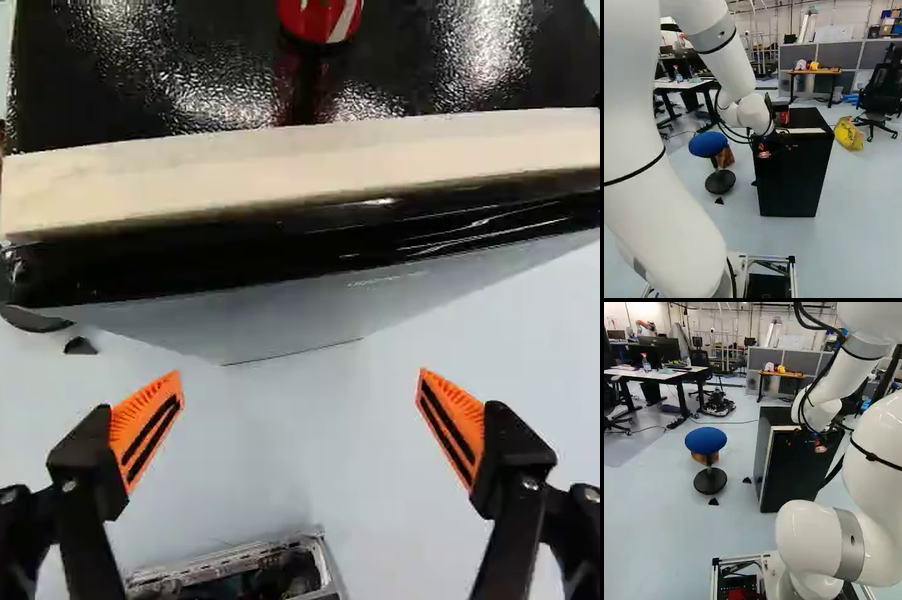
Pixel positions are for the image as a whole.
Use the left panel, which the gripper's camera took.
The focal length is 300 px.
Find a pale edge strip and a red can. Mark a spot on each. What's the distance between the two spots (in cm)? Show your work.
Pale edge strip: pixel (311, 169), depth ≈ 18.3 cm
Red can: pixel (318, 17), depth ≈ 18.7 cm
Gap in the image plane ≈ 10.1 cm
Depth gap = 18.7 − 18.3 = 0.4 cm
Distance = √(gap in the image plane² + depth gap²) = √(10.1² + 0.4²) = 10.1 cm
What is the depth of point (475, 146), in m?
0.200
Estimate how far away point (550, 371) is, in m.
1.036
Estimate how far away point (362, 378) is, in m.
0.949
